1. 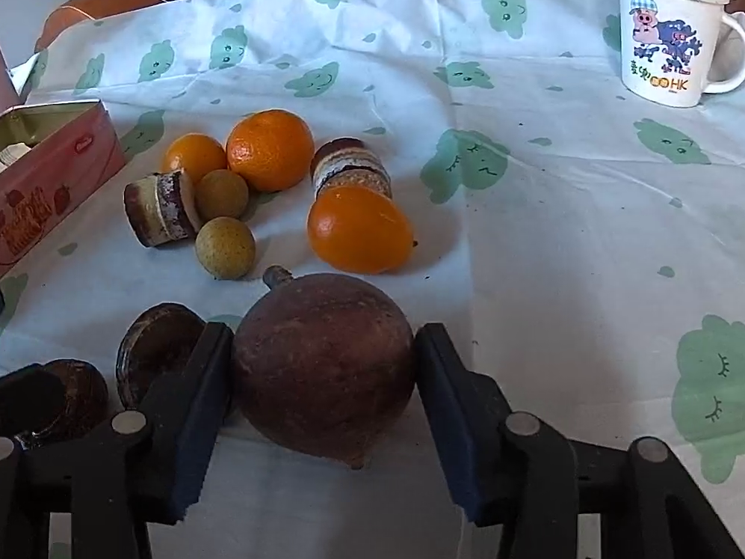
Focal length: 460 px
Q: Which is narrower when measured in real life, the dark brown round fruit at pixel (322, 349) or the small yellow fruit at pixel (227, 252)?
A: small yellow fruit
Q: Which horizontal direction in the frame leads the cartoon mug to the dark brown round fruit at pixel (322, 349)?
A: left
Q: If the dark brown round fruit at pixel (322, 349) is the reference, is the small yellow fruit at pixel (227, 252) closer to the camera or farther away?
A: farther
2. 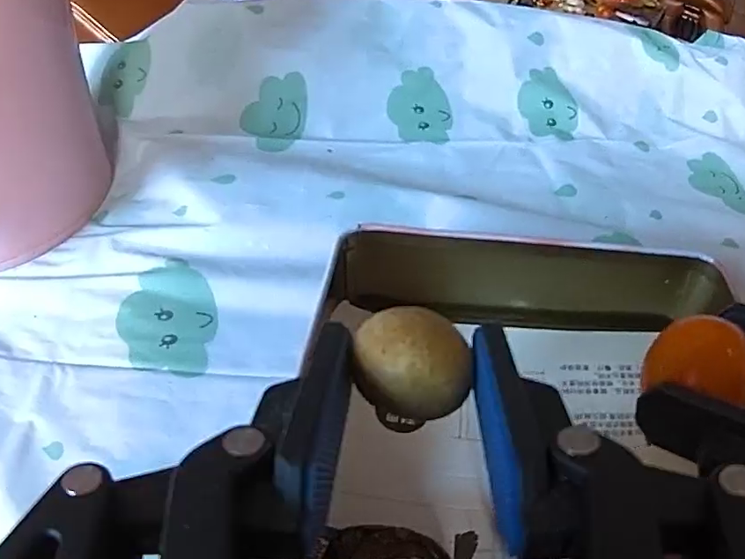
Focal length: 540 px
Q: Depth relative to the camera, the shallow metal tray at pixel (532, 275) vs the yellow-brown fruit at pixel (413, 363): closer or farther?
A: farther
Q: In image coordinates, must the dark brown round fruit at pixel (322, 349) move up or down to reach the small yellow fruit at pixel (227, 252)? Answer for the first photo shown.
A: up
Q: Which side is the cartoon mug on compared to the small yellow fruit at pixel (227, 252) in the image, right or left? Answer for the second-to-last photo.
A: right
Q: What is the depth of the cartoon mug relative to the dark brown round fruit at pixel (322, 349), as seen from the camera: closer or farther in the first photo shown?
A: farther
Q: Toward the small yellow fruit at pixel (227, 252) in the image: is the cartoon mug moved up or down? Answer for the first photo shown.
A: down
